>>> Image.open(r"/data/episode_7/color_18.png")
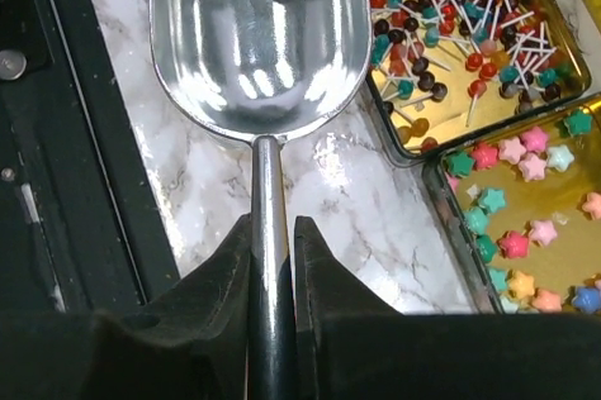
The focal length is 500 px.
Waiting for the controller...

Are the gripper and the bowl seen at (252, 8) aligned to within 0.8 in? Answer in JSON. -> {"result": false}
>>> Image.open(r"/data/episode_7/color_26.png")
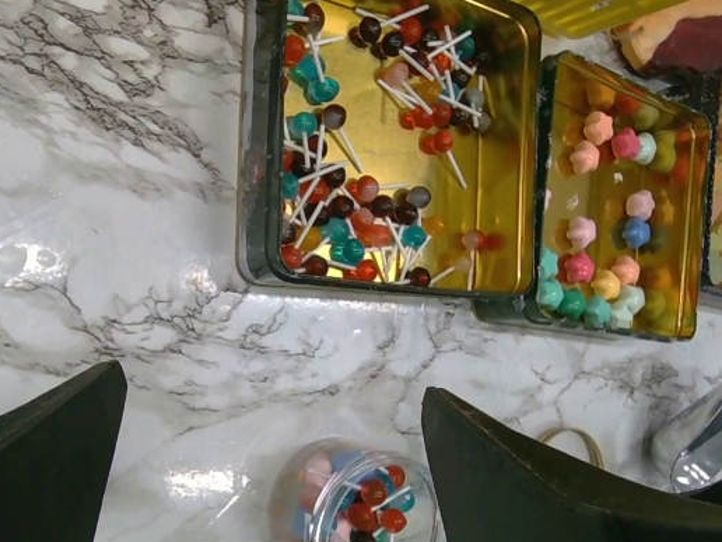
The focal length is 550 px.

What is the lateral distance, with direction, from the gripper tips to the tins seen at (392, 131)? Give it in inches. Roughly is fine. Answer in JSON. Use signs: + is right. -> {"right_in": 3}
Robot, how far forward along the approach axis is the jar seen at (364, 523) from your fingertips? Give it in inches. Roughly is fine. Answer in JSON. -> {"result_in": 1}
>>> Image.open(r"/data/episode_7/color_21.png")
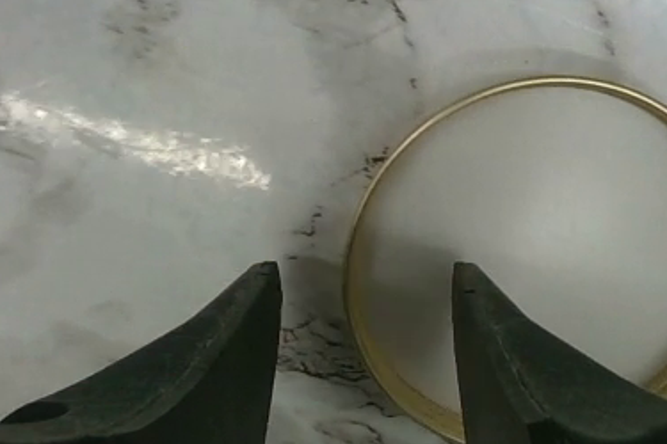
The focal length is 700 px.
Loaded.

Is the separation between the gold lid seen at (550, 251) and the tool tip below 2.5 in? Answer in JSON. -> {"result": true}
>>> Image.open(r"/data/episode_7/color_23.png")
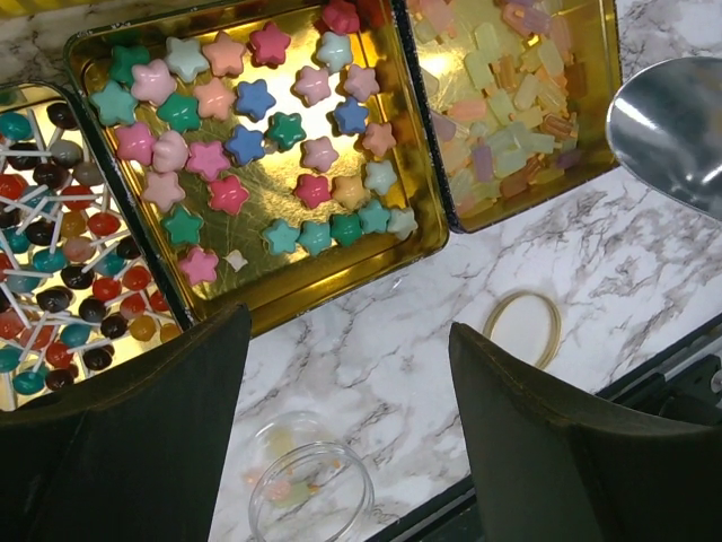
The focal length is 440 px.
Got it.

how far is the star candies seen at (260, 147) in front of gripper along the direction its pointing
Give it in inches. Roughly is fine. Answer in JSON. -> {"result_in": 6}
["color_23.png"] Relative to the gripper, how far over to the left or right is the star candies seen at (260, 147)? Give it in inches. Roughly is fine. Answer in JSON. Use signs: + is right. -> {"right_in": -2}
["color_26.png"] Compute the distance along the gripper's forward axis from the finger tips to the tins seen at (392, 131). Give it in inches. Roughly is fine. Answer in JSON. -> {"result_in": 9}
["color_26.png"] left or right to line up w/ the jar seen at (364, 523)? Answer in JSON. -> {"result": "right"}
